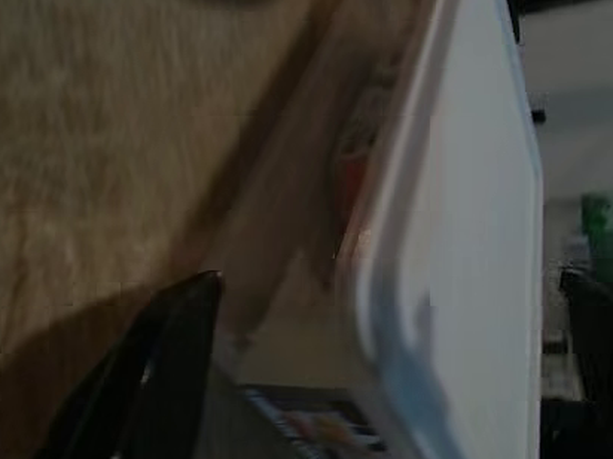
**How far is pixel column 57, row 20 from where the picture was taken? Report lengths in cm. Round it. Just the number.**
10

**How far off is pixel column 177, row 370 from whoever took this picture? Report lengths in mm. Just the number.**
88

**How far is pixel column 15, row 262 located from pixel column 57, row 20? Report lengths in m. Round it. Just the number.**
0.04

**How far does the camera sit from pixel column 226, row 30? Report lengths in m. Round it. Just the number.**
0.15

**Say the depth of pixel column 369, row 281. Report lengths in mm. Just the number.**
96

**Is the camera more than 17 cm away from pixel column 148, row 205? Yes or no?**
No.

